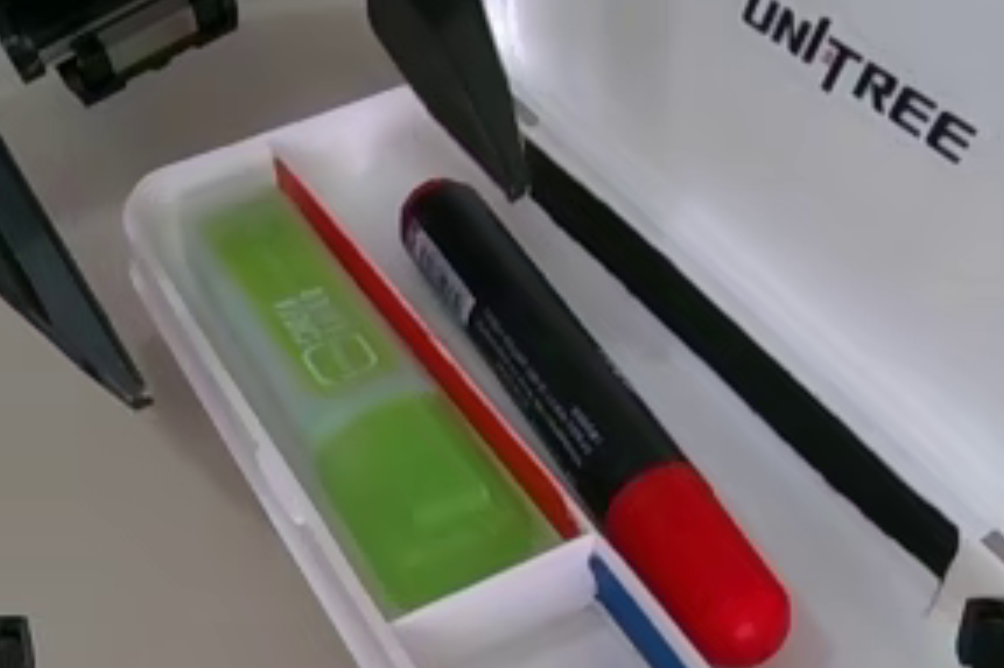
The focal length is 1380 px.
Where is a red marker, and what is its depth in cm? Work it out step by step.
Position in the image: (585, 414)
Endpoints: (552, 456), (634, 391)
Apparent size = sqrt((634 - 552)^2 + (456 - 391)^2) = 105 px
Actual size: about 1.8 cm
Depth = focal length * actual size / apparent size = 1380 * 1.8 / 105 = 23.7 cm
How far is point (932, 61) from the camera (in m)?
0.203
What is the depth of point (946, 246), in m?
0.211
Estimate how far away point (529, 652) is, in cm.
22.5
